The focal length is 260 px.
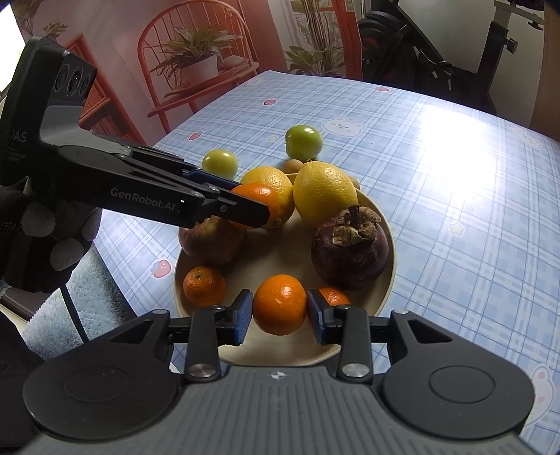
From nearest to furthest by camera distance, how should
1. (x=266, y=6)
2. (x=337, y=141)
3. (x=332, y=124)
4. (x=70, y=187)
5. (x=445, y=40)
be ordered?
1. (x=70, y=187)
2. (x=337, y=141)
3. (x=332, y=124)
4. (x=266, y=6)
5. (x=445, y=40)

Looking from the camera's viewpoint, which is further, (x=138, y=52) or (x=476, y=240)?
(x=138, y=52)

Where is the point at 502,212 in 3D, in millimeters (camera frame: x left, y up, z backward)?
(-246, 20, -208)

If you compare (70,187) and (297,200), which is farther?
(297,200)

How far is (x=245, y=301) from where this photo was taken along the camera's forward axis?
125 millimetres

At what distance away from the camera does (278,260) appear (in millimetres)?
245

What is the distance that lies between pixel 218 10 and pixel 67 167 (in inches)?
38.35

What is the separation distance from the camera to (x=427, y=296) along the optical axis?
19.0 cm

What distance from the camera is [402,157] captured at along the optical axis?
29.8cm

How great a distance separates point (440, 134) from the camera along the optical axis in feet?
1.014

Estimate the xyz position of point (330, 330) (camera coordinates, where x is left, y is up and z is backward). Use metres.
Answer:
(-0.020, -0.038, -0.093)

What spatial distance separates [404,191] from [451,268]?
10.5 cm

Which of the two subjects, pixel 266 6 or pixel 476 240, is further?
pixel 266 6

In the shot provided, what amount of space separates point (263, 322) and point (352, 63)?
4.207ft

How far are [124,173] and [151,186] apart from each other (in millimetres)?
15

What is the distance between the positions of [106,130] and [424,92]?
4.439 feet

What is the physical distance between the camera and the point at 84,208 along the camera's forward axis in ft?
0.468

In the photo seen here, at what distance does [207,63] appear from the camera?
2.656ft

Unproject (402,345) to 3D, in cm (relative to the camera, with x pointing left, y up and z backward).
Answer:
(-3.7, -3.5, -6.7)

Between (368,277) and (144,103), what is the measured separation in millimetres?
991

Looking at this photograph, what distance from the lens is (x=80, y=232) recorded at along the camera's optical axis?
0.149 m

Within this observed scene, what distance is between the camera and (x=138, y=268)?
0.296 metres

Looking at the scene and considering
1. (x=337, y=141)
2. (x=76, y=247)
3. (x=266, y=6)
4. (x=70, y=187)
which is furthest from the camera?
(x=266, y=6)
